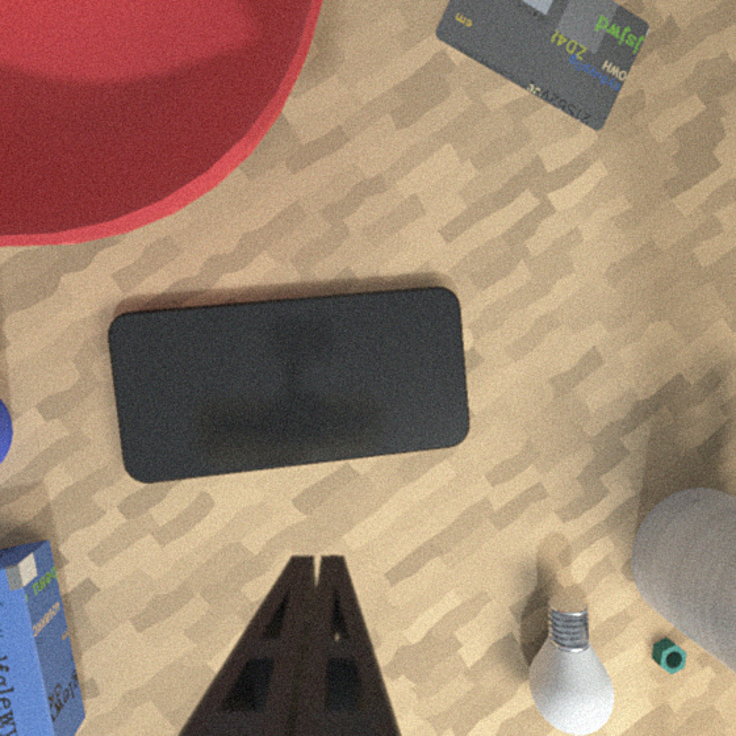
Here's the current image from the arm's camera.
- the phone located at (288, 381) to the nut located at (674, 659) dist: 229 mm
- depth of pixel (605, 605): 250 mm
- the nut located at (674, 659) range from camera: 253 mm
